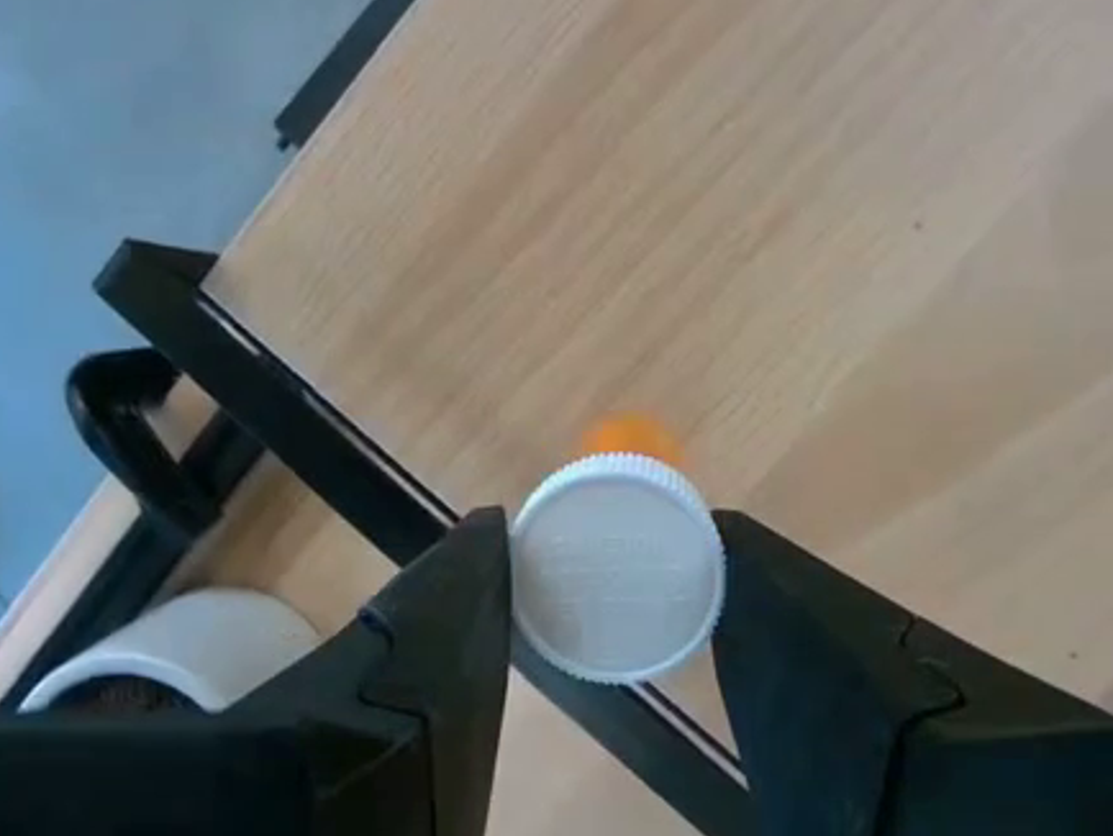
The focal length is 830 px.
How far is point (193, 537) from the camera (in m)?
0.316
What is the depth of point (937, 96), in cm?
15.6
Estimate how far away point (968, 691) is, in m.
0.063
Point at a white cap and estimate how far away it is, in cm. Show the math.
Location: (619, 544)
Opposite edges: (616, 455), (616, 683)
Apparent size = 683 - 455 = 228 px
Physical size ~ 2.6 cm
Depth = focal length * physical size / apparent size = 830 * 2.6 / 228 = 9.5 cm
